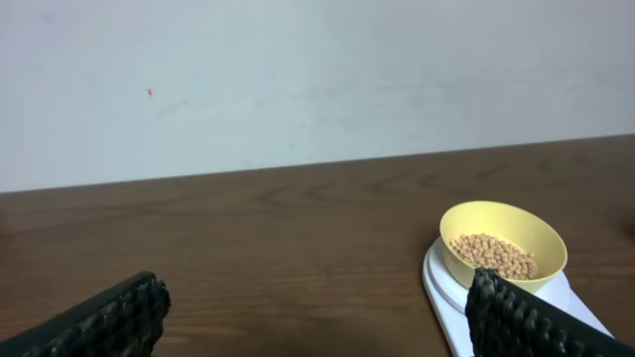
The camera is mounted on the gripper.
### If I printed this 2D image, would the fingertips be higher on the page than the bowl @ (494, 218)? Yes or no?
no

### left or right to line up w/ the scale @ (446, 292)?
right

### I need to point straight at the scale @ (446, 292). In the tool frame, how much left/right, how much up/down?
right 0.134 m, then down 0.182 m

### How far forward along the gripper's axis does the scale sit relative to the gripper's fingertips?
roughly 0.179 m

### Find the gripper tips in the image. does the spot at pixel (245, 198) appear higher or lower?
higher

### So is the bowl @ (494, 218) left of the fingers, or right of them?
right

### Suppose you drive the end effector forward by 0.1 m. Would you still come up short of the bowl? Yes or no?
yes

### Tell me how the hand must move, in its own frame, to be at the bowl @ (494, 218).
right 0.207 m, then down 0.136 m, then forward 0.250 m

